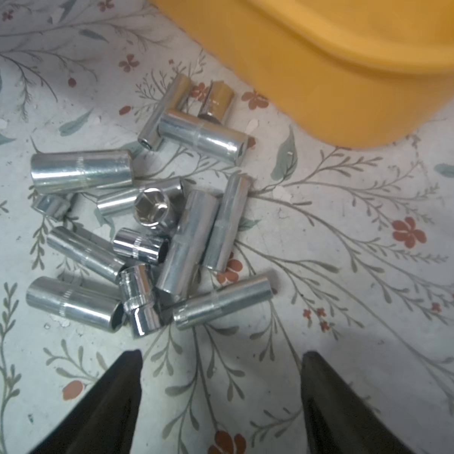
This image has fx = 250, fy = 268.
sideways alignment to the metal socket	Left 4 cm.
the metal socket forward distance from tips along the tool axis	5 cm.
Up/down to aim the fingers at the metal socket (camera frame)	Up.
